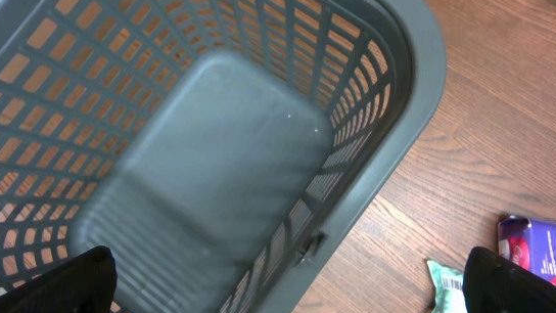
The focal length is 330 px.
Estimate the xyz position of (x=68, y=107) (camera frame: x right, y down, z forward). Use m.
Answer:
(-0.211, -0.049, 0.336)

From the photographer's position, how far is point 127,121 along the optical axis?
0.428 metres

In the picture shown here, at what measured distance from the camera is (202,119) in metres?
0.471

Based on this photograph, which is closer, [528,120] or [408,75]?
[408,75]

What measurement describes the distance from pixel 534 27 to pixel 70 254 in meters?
0.728

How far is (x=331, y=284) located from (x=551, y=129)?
37.1cm

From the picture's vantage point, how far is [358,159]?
21.1 cm

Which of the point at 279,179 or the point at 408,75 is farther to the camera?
the point at 279,179

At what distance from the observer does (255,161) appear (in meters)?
0.459

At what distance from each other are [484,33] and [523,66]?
7.2cm

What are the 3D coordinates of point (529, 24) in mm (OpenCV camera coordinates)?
(366, -192, 467)

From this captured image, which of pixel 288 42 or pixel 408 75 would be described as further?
pixel 288 42

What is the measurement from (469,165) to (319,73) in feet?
0.863

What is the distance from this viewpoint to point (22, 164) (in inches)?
13.01

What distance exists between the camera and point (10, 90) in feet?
0.882

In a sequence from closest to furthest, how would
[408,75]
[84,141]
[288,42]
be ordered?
[408,75] → [288,42] → [84,141]

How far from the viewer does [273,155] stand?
457 millimetres

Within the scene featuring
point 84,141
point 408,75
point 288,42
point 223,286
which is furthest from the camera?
point 223,286

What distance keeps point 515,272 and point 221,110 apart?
43.0 cm

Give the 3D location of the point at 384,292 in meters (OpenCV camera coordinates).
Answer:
(0.143, 0.181, 0.444)

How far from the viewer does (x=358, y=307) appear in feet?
1.462

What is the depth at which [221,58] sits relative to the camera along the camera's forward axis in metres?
0.473

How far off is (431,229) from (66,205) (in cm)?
47.8
